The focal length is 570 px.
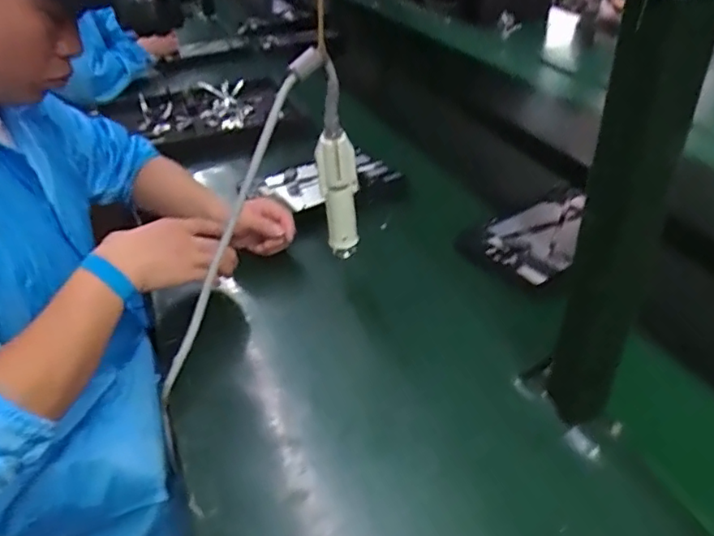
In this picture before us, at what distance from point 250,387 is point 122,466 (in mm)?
268

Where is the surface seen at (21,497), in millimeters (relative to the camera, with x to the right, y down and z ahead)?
(-415, 284, 707)

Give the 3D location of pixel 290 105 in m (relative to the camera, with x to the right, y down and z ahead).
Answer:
(-0.152, -0.371, 1.301)

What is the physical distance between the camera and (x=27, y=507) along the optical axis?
0.716 meters

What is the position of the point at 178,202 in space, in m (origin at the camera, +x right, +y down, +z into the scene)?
(-0.331, -0.121, 1.056)

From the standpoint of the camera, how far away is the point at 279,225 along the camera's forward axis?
0.784 meters

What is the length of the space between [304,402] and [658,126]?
0.414 metres

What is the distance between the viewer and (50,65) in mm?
550

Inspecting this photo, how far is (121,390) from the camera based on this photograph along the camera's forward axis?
30.37 inches

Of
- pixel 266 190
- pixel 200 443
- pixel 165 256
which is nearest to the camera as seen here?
pixel 200 443

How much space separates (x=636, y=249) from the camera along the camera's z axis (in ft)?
1.498

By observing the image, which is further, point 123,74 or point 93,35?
point 123,74

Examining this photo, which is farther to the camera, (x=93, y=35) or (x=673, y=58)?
(x=93, y=35)

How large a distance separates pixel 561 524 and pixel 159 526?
1.920ft

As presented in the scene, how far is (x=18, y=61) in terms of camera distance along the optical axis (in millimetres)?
506

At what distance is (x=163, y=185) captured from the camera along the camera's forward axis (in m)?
1.011

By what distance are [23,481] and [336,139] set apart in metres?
0.559

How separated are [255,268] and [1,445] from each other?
0.383m

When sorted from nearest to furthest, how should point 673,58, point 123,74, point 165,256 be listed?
1. point 673,58
2. point 165,256
3. point 123,74

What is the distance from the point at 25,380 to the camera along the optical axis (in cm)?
56.9

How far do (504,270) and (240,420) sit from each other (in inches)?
15.09

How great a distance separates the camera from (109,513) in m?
0.764

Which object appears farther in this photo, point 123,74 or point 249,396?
point 123,74
